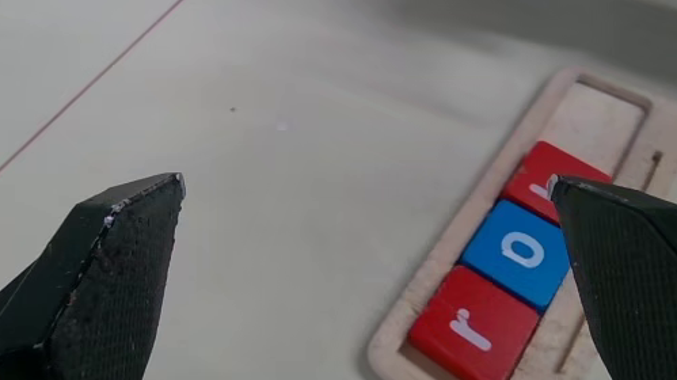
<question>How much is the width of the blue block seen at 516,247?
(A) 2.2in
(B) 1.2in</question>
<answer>(B)</answer>
